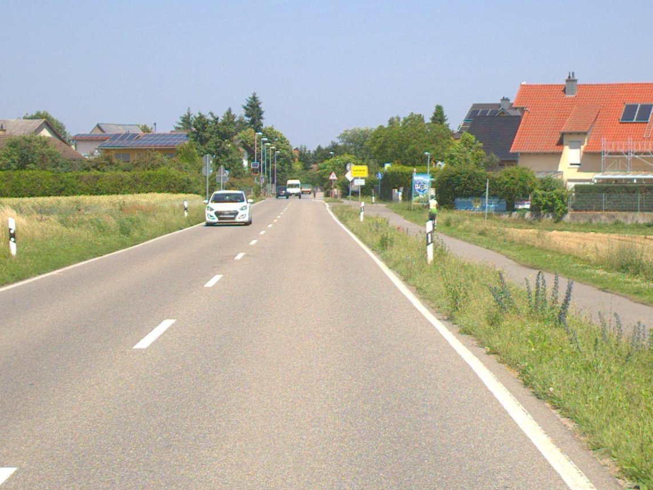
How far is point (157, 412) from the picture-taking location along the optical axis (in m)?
13.3

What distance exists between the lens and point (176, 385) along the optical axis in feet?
49.8

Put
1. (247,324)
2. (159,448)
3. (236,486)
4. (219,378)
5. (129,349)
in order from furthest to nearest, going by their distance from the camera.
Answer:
(247,324)
(129,349)
(219,378)
(159,448)
(236,486)

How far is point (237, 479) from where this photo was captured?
34.0ft

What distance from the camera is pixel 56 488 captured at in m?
10.0

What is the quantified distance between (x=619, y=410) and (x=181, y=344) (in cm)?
681

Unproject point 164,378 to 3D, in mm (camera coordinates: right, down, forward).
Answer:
(-1284, 1046, 15615)

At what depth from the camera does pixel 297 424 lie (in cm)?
1278

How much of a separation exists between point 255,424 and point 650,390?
3.53 meters

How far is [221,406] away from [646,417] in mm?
2993

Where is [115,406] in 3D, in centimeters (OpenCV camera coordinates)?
(-146, 111, 1366)

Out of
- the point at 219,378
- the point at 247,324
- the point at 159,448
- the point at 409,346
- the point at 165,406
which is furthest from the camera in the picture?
the point at 247,324

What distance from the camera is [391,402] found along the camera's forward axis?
559 inches

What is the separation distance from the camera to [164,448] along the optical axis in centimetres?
1159

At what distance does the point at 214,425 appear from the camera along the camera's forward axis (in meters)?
12.6

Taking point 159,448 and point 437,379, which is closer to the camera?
point 159,448

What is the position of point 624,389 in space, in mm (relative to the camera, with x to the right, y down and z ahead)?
(2174, 1049, 14345)

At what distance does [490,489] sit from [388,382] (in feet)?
18.0

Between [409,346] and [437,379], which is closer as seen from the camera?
[437,379]

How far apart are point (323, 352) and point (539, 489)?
826 cm

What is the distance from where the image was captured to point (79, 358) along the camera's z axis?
1750 cm

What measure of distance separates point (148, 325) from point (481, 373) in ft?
19.7

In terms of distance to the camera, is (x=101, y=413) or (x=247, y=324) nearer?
(x=101, y=413)
